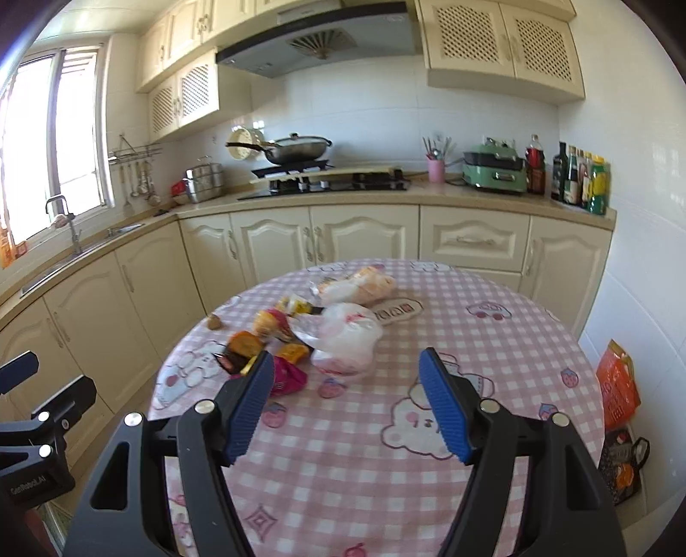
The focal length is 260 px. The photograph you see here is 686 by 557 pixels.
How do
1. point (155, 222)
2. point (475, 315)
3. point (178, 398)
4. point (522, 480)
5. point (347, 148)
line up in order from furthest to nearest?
point (347, 148)
point (155, 222)
point (475, 315)
point (178, 398)
point (522, 480)

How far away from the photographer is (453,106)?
1.03 m

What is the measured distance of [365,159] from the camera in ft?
4.30

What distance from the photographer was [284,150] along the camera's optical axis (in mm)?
1059

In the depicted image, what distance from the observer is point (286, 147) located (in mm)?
1055

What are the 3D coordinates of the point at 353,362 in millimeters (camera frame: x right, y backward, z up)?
(8, -251, -74)

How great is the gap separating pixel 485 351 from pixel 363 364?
15.0 centimetres

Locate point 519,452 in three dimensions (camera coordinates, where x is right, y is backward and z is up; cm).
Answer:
(5.7, -6.0, -5.5)

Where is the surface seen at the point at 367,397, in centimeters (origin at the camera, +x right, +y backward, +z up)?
(2.1, -24.2, -10.8)

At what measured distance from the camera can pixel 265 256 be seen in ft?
3.66

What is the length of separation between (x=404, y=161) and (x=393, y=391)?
129.5 centimetres

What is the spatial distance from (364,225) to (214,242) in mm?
758

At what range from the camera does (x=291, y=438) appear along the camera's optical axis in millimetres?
203

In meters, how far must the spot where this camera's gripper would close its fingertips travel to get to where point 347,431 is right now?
0.12

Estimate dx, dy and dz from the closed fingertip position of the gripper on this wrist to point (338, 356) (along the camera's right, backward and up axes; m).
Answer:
(-0.008, -0.121, -0.031)

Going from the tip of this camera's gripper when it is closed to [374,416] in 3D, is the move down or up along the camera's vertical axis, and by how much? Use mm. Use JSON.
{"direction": "down", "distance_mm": 82}

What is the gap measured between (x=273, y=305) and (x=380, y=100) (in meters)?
1.28

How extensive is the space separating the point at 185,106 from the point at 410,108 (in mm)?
1324

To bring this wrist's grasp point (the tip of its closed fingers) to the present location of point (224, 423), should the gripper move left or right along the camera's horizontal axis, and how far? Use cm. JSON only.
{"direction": "left", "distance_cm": 4.0}

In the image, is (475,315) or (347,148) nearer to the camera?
(475,315)

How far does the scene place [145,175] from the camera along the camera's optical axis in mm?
1323

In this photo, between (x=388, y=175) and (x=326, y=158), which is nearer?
(x=388, y=175)

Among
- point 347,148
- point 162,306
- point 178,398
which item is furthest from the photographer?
point 347,148

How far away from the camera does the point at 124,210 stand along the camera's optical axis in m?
1.23

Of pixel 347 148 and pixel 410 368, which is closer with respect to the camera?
pixel 410 368

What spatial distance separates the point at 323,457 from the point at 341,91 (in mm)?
1555

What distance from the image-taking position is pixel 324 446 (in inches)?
7.66
